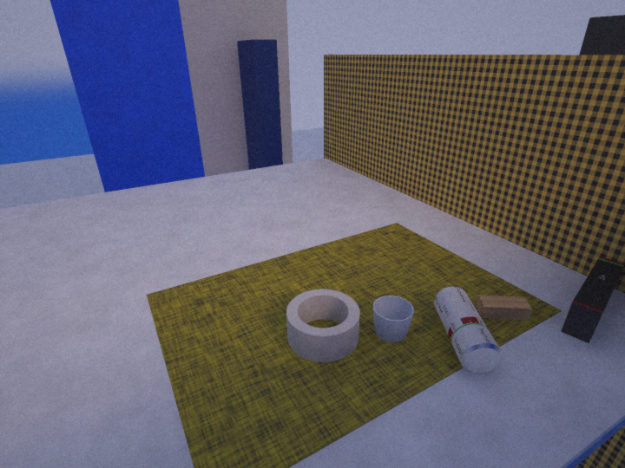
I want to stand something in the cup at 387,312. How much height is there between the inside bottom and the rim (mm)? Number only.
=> 37
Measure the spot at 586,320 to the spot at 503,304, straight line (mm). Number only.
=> 107
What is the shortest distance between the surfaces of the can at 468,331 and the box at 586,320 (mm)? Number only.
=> 133
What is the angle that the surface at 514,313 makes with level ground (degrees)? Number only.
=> 89
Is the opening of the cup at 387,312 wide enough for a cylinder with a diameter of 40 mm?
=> Yes
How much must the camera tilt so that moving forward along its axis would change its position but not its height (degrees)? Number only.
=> 27
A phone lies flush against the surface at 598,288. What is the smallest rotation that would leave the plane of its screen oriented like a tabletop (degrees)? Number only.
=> 0
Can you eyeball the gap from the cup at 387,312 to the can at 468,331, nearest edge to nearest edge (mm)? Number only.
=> 47
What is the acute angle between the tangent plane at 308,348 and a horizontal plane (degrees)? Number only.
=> 90
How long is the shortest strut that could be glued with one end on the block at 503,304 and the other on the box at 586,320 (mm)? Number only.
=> 44
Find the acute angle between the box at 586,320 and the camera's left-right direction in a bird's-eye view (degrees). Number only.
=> 45
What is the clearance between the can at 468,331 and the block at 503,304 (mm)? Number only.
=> 24
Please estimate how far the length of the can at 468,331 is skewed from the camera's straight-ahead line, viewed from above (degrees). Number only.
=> 1
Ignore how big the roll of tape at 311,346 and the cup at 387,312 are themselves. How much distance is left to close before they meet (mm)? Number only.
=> 22
